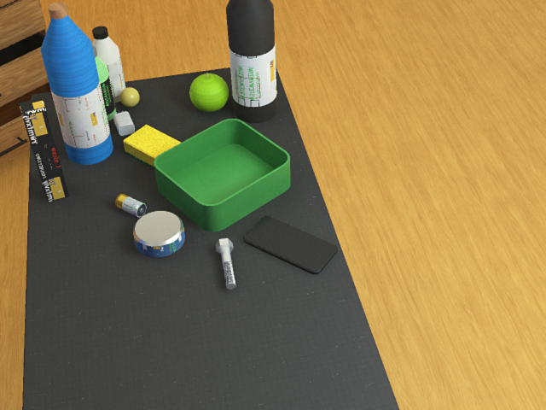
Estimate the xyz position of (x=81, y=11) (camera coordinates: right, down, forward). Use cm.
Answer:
(-74.6, -75.2, 324.5)

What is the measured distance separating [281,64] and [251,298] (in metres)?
1.729

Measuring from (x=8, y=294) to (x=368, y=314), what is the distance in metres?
0.937

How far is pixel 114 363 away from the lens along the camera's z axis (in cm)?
124.1

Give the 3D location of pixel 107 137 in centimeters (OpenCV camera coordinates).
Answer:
(-31.3, -12.7, 157.9)

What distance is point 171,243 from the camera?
1.382 meters

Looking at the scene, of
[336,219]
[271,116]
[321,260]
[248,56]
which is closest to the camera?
[321,260]

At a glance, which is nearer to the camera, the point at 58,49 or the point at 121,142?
the point at 58,49

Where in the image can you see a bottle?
[76, 89]

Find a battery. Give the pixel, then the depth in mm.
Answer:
(130, 205), 1460 mm

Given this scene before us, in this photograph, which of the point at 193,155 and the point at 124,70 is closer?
the point at 193,155

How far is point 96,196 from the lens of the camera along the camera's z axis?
1.514 m

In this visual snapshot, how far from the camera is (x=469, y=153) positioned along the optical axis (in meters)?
2.540

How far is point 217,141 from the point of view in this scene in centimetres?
158.4

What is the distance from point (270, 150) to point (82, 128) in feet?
1.134

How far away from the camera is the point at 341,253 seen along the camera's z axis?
1391 mm

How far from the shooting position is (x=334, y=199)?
240.8cm

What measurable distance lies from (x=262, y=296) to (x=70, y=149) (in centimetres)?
50.3

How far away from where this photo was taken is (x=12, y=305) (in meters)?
2.152
